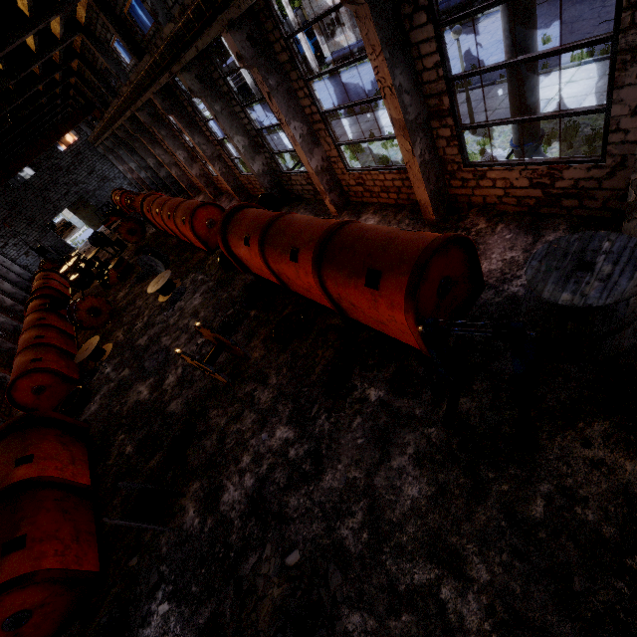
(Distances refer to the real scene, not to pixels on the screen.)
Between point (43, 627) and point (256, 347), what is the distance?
798 cm

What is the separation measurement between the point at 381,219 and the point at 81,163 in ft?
143

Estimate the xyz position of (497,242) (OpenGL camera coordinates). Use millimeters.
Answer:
(4393, 1872, -7832)

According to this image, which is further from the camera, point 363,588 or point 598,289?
point 363,588

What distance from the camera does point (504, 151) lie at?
1060 cm

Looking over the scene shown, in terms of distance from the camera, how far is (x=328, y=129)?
411 inches

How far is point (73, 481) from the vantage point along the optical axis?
9594 millimetres

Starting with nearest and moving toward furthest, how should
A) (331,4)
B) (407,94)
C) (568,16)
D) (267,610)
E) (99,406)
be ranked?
(267,610), (407,94), (99,406), (568,16), (331,4)

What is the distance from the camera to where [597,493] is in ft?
14.6

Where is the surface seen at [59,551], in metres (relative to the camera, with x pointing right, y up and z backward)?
(-6.12, -5.50, -7.51)

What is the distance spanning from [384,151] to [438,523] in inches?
589

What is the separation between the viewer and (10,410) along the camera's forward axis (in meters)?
17.6

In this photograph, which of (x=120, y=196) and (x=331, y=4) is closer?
(x=331, y=4)

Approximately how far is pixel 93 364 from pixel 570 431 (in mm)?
18741

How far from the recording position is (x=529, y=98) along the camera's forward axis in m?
7.01

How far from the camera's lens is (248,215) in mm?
11523

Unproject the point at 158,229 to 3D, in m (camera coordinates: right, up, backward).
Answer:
(-12.84, 7.16, -25.61)

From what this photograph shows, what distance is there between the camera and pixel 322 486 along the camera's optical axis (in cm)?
646

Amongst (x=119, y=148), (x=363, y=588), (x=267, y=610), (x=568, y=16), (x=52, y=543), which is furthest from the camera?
(x=119, y=148)

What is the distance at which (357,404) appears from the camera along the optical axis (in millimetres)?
7211

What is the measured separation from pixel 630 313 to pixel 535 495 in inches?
124

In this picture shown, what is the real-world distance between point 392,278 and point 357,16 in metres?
5.12

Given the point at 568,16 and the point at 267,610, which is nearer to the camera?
the point at 267,610
